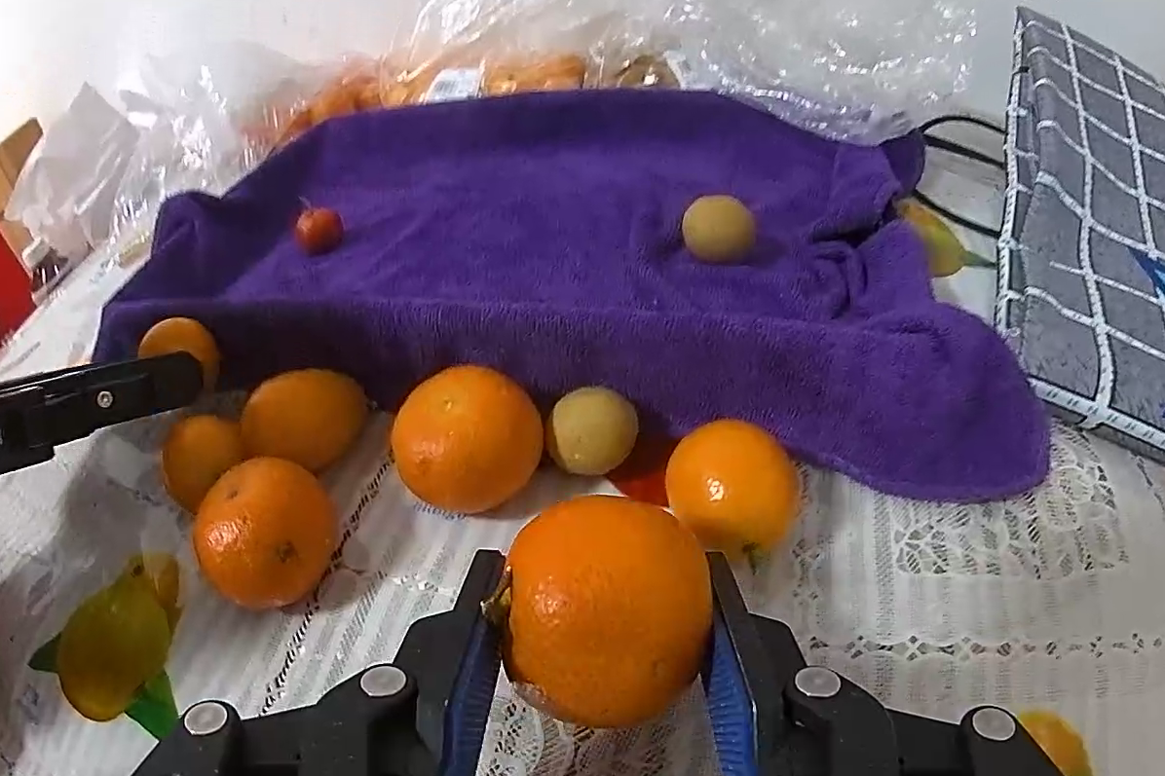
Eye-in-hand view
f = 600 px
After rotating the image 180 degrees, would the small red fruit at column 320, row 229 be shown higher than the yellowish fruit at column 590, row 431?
no
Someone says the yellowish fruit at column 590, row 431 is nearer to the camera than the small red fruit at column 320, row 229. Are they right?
yes
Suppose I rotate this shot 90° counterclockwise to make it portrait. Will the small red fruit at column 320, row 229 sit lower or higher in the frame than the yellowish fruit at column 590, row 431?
lower
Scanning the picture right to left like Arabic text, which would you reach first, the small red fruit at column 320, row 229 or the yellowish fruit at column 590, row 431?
the yellowish fruit
